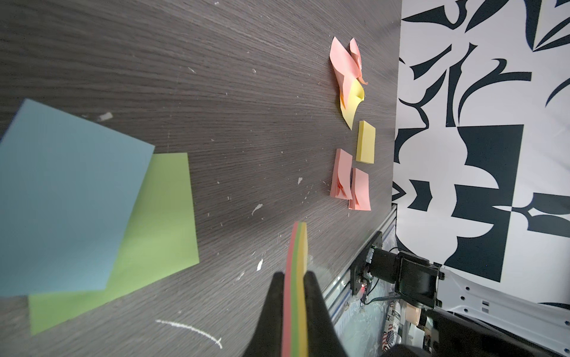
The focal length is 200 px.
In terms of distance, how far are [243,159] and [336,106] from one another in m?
0.200

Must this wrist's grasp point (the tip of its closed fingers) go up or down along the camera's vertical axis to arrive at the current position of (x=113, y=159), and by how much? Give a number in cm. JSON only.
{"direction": "up", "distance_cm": 5.7}

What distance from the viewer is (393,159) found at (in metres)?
0.664

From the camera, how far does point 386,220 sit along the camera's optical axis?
64.8cm

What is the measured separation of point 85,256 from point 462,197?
2.718ft

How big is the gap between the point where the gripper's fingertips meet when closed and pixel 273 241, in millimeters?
138

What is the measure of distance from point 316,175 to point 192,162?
0.595 ft

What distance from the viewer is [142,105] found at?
0.406 ft

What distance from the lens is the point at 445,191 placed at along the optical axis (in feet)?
2.132

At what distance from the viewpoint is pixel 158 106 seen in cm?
13.0

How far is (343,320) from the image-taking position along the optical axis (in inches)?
16.18

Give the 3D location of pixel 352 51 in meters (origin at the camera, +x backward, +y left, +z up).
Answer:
(-0.334, -0.105, 0.188)

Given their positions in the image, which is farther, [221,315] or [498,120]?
[498,120]

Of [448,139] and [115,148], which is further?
[448,139]

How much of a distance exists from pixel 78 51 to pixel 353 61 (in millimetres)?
325

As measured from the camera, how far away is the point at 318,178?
11.58 inches

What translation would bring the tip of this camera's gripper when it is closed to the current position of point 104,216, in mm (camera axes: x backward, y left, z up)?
(-9, 98, 28)

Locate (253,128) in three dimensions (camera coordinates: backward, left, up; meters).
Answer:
(-0.194, 0.035, 0.039)

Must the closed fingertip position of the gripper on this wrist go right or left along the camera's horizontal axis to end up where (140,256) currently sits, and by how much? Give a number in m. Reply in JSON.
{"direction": "left", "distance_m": 0.091}

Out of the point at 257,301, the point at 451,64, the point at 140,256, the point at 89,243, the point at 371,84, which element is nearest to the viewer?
the point at 89,243

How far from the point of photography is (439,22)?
0.604 metres

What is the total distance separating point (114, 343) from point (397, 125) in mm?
809

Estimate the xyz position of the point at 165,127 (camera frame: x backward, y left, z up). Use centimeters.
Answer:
(-13.5, 8.4, 2.8)

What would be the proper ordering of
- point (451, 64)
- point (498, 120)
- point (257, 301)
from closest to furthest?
point (257, 301) → point (498, 120) → point (451, 64)

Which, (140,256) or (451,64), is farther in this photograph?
(451,64)

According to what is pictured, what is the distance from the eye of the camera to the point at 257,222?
0.208 meters

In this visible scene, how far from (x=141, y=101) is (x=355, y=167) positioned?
0.367 m
